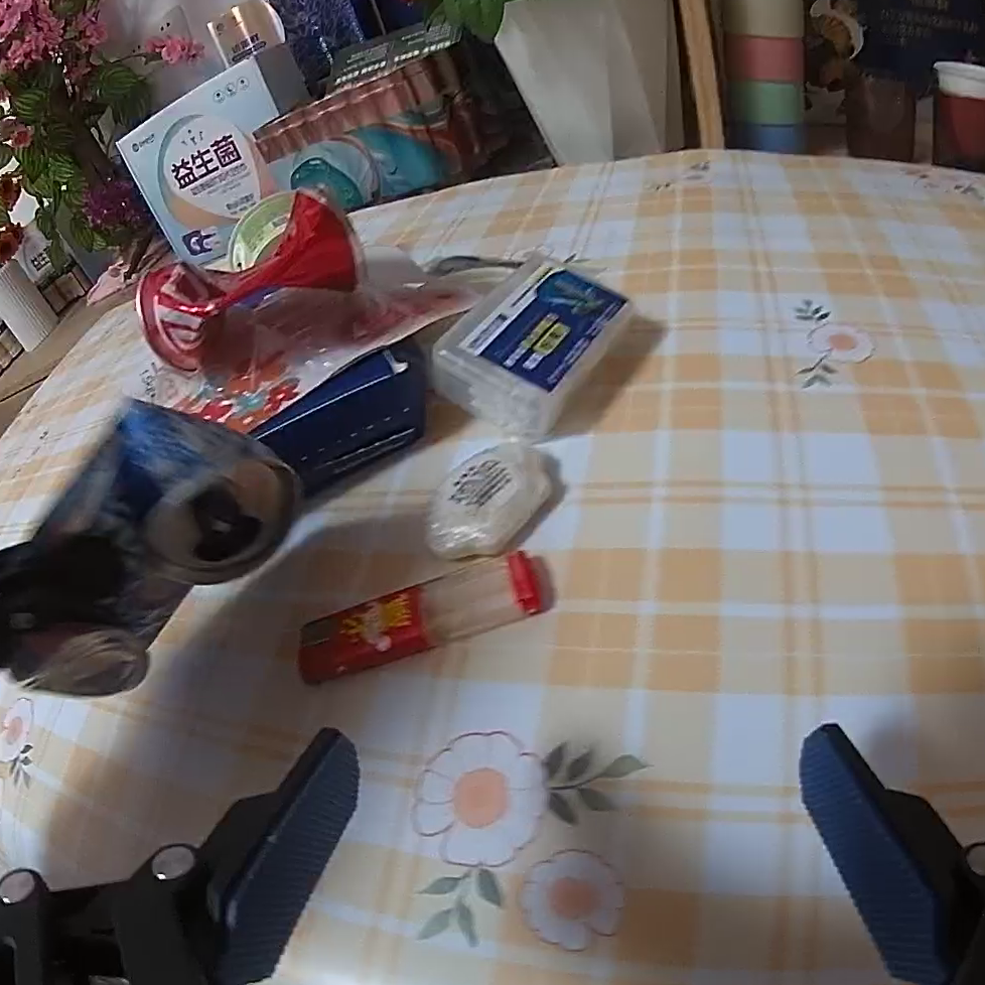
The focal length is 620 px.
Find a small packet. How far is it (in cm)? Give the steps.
Position in the image: (488, 500)
Endpoints: (437, 555), (532, 448)
Size in pixels = sqrt((532 - 437)^2 + (555 - 448)^2) = 143 px
Real size: about 5.0 cm
Distance = focal length * real size / size in pixels = 620 * 5.0 / 143 = 21.7 cm
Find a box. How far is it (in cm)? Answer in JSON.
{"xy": [191, 158], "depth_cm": 51.8}
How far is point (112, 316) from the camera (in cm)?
56.2
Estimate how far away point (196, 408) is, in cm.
22.5
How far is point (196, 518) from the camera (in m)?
0.158
